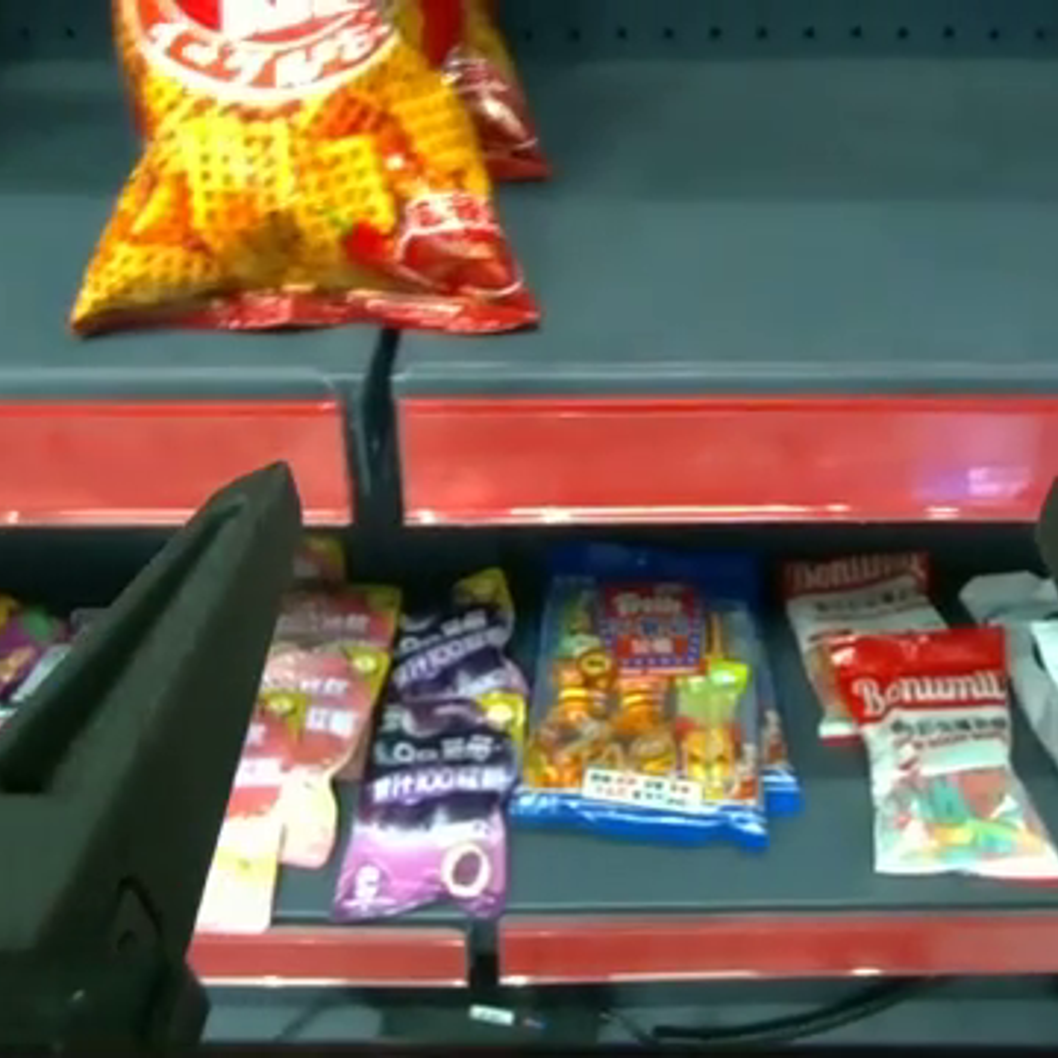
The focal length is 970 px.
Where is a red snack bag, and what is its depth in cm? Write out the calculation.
Position in the image: (921, 680)
Endpoints: (918, 633), (973, 873)
Apparent size = √((973 − 918)² + (873 − 633)²) = 246 px
Real size ≈ 15.7 cm
Distance = focal length × real size ÷ apparent size = 970 × 15.7 ÷ 246 = 61.9 cm
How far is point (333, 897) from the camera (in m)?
0.574
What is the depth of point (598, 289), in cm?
32.9
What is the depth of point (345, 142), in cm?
27.7
